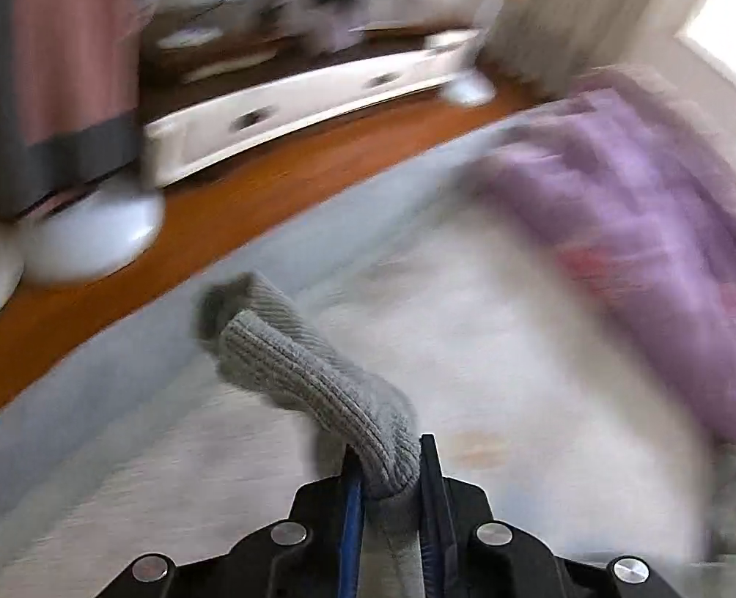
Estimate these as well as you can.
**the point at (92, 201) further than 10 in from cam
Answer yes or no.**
Yes

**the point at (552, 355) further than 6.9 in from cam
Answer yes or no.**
Yes

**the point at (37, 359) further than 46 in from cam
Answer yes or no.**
No

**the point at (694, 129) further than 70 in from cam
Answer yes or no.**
No

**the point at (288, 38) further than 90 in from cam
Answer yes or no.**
No

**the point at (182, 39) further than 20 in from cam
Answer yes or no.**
Yes

